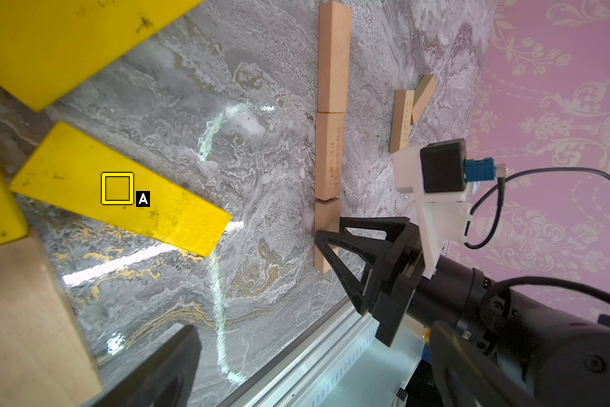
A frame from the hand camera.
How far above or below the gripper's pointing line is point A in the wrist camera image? Up 0.042 meters
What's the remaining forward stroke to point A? Approx. 0.039 meters
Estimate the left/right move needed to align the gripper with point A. Left 0.092 meters
